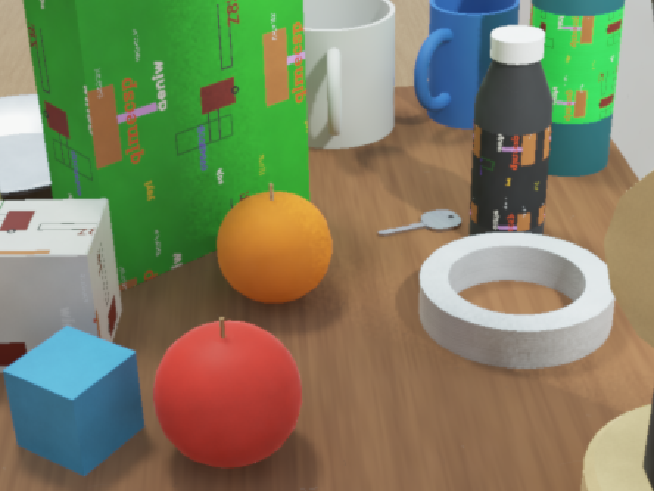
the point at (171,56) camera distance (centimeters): 68.8
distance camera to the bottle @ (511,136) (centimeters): 71.8
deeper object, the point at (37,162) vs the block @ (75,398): point at (37,162)
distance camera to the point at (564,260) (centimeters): 70.3
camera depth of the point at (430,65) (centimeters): 92.2
